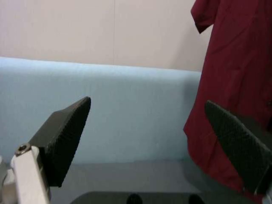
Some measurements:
Figure out whether the spot at <198, 63> or the spot at <184, 109> is nearer the camera. Return JSON.
Answer: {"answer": "spot at <184, 109>"}
Work out how far the spot at <146, 141> is from the camera's viewpoint. (Unit: cm) Return JSON.
Answer: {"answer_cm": 39.6}
Compute the norm of the vector from the spot at <146, 141> to the spot at <57, 10>. (Unit: cm) Return JSON.
Answer: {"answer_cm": 41.5}
Where along the depth axis is the spot at <93, 37>, counting from the camera? (Unit: cm) Return JSON.
Answer: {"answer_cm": 46.6}
What's the distance from my viewpoint to the spot at <57, 10>? (Unit: cm) Return JSON.
Answer: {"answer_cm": 43.5}
